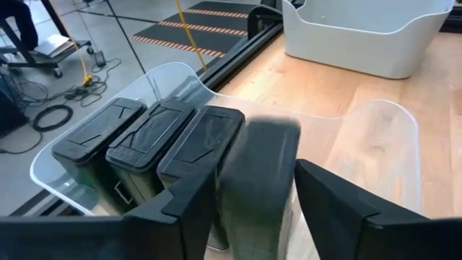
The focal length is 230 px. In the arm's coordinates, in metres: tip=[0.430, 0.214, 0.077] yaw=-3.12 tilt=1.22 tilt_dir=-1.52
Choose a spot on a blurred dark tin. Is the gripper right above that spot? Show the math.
Blurred dark tin: at (260, 173)
Where the gripper would land: (254, 173)
Offset right in the picture ≈ 0.003 m
Offset up in the picture ≈ -0.007 m
Picture right, in the arm's axes = (cos(yaw), sin(yaw)) = (cos(-3.12), sin(-3.12)) = (-1.000, -0.022)
Picture up, in the arm's axes = (-sin(yaw), cos(yaw)) = (0.022, -1.000)
Move = offset right * picture right + offset up * picture up = 0.003 * (-1.000, -0.022) + (-0.007) * (0.022, -1.000) = (-0.003, 0.007) m
New position = tip + move = (0.430, 0.214) + (-0.003, 0.007) = (0.427, 0.221) m
Distance to move = sqrt((-0.003)^2 + 0.007^2) = 0.008 m
Lined up (within 0.02 m)? 0.008 < 0.02, so yes
